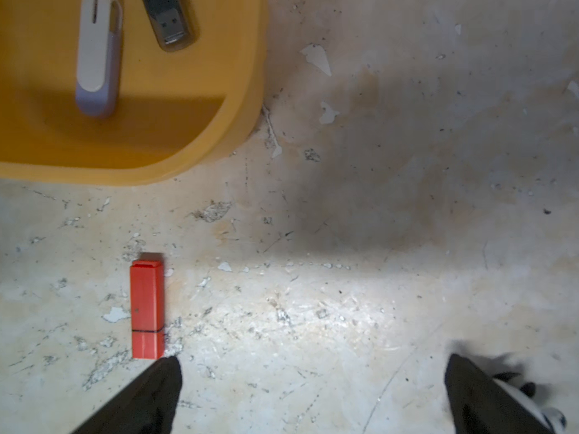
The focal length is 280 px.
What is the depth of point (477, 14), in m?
0.150
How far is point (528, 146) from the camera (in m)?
0.155
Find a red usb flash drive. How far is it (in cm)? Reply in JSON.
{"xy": [146, 273], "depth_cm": 16.1}
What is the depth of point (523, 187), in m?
0.158
